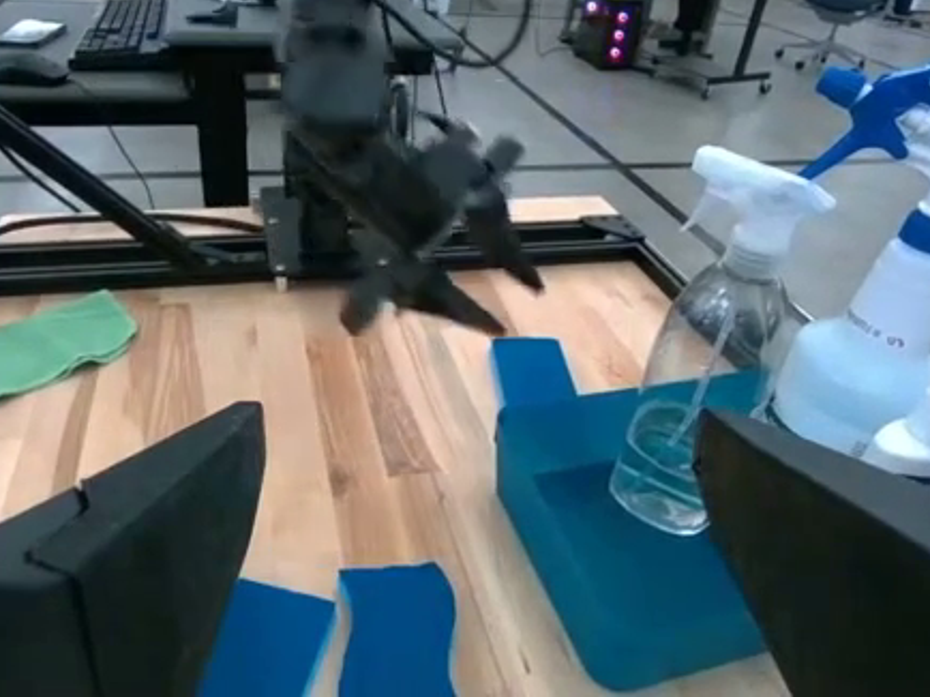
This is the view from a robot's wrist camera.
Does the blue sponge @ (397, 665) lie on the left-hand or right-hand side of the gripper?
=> left
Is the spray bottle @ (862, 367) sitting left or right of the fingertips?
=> right
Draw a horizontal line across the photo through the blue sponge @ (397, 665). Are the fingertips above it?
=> yes
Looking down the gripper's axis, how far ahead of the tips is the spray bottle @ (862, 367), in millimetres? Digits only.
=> 265
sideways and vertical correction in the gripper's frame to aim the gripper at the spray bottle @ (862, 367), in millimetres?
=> 243 to the right, 114 down
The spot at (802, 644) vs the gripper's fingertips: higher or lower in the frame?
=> lower
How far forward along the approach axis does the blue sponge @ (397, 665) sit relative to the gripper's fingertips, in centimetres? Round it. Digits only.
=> 20
